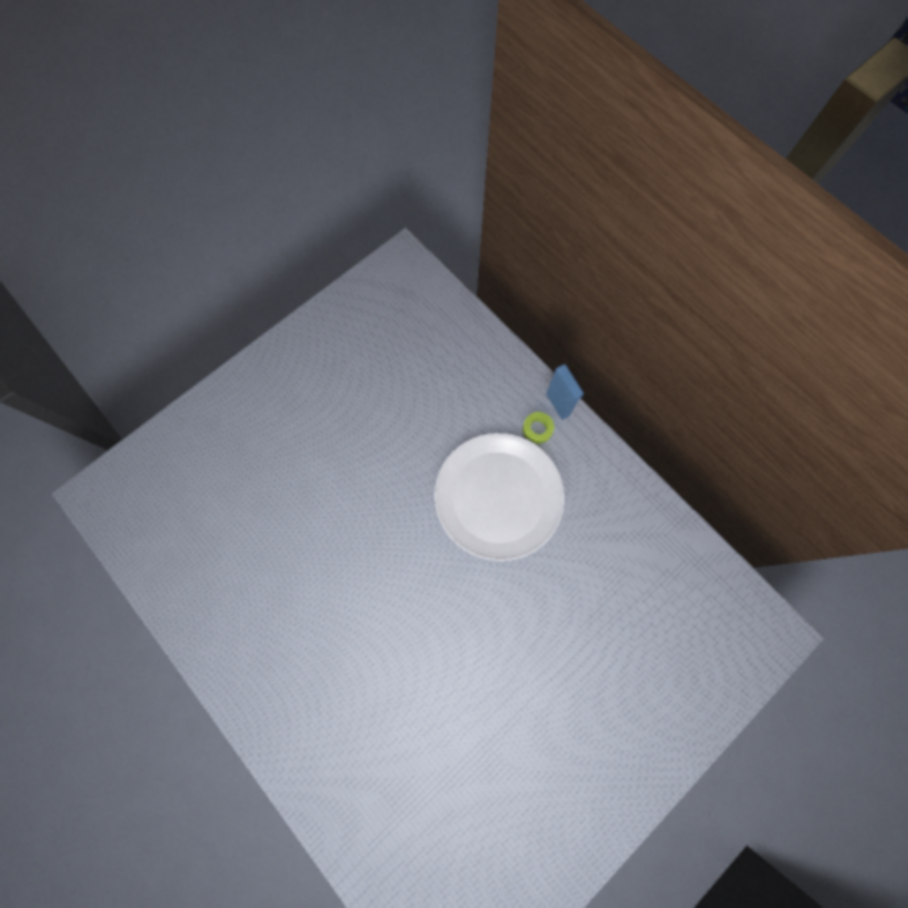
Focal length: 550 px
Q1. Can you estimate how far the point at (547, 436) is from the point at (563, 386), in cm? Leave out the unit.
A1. 11.1

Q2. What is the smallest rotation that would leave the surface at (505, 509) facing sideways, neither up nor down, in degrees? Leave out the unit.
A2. 90

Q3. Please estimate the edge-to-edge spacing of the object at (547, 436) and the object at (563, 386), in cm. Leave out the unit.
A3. 2.2

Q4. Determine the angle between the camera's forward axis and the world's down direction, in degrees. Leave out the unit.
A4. 15

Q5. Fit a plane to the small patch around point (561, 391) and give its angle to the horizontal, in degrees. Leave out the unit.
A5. 89

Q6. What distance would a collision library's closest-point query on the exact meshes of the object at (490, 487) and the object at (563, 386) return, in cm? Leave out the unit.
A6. 8.0

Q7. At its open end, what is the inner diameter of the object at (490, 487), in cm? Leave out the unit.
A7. 23.7

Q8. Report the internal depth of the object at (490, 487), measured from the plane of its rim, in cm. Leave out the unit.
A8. 1.5

